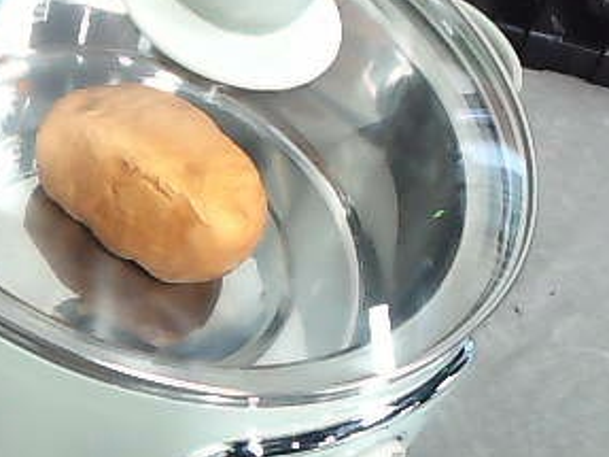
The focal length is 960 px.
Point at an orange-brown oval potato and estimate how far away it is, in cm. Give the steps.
Location: (134, 160)
Endpoints: (63, 98), (244, 259)
Span in pixels = √((244 - 63)² + (259 - 98)²) = 242 px
True span ≈ 9.0 cm
Depth = focal length × true span / span in pixels = 960 × 9.0 / 242 = 35.7 cm
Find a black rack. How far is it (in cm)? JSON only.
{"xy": [588, 15], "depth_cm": 63.1}
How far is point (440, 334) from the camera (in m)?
0.295
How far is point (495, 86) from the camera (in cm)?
36.3
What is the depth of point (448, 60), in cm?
37.4
